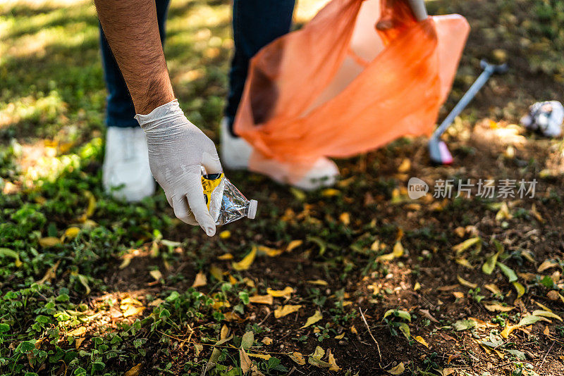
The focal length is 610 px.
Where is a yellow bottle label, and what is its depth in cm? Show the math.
Pixel: (210, 185)
Edges: (207, 209), (214, 174)
Size in the image = √((214 − 207)² + (209 − 174)²) = 36 px
True size ≈ 5.3 cm
Distance = focal length × true size / size in the image = 610 × 5.3 / 36 = 89.8 cm
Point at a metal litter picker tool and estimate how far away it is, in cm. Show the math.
Pixel: (435, 139)
Edges: (431, 160), (492, 64)
Size in the image = √((492 − 431)² + (160 − 64)²) = 114 px
True size ≈ 25.4 cm
Distance = focal length × true size / size in the image = 610 × 25.4 / 114 = 135.9 cm
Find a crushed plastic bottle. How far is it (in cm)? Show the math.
Pixel: (225, 200)
Edges: (201, 178), (253, 218)
Size in the image = √((253 − 201)² + (218 − 178)²) = 66 px
True size ≈ 10.0 cm
Distance = focal length × true size / size in the image = 610 × 10.0 / 66 = 92.4 cm
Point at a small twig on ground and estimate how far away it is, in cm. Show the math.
Pixel: (371, 335)
Edges: (359, 307), (381, 365)
Size in the image = √((381 − 359)² + (365 − 307)²) = 62 px
True size ≈ 9.8 cm
Distance = focal length × true size / size in the image = 610 × 9.8 / 62 = 96.4 cm
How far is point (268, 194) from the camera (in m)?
1.252
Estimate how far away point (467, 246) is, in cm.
109.2
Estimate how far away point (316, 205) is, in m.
1.221
